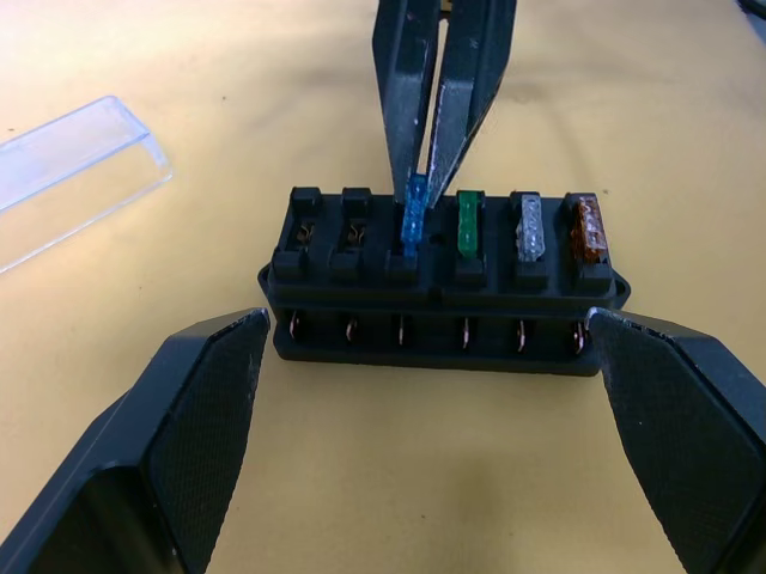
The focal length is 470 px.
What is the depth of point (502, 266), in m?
0.119
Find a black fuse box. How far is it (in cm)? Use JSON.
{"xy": [350, 299], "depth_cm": 12.2}
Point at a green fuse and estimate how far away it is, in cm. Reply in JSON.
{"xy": [469, 200], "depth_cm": 12.3}
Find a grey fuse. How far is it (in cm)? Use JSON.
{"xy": [530, 239], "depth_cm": 11.5}
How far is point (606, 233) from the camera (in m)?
0.155
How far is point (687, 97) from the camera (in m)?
0.192
